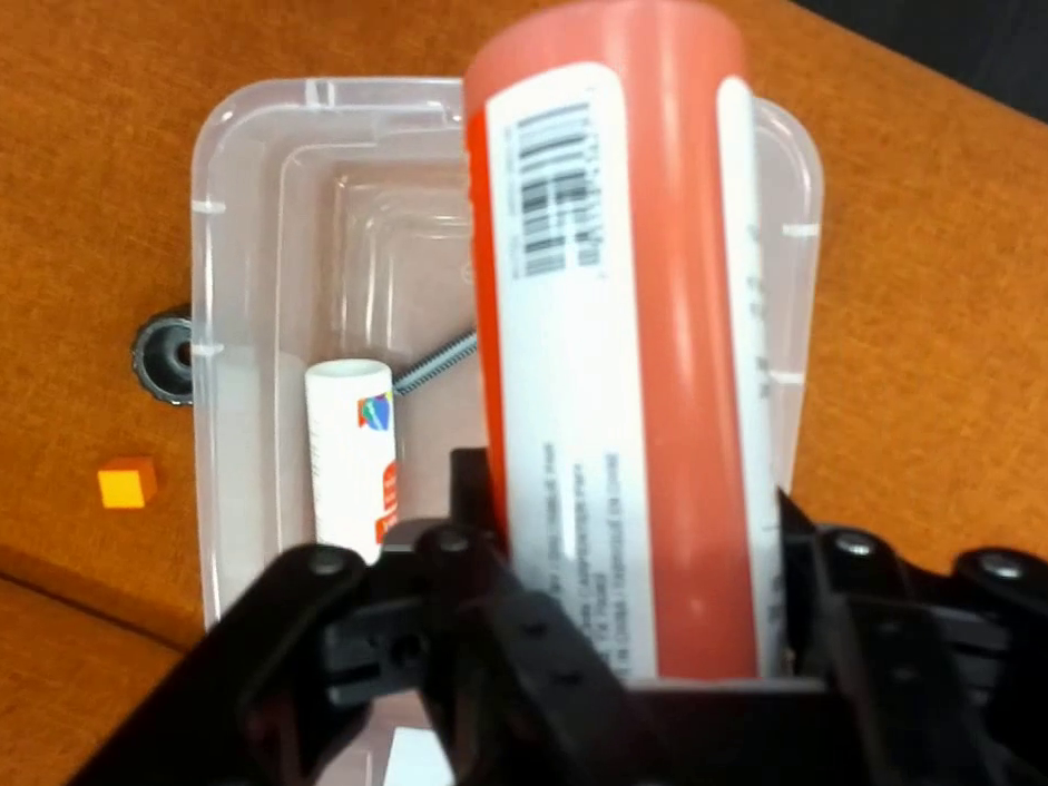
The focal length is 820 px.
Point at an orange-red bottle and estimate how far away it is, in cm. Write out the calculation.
Position in the image: (605, 87)
Opposite edges: (480, 350), (763, 332)
Span in the image = √((763 - 480)² + (350 - 332)²) = 284 px
True span ≈ 4.4 cm
Distance from the camera = focal length · true span / span in the image = 820 · 4.4 / 284 = 12.7 cm
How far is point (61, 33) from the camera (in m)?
0.490
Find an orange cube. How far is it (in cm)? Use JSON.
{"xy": [129, 471], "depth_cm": 53.3}
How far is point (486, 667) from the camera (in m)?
0.094
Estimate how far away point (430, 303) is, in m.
0.524
